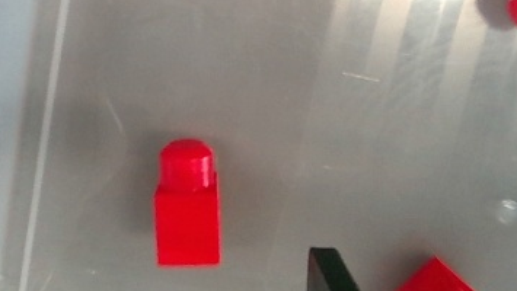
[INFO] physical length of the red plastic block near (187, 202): 60 millimetres
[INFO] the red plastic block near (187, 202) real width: 30 millimetres
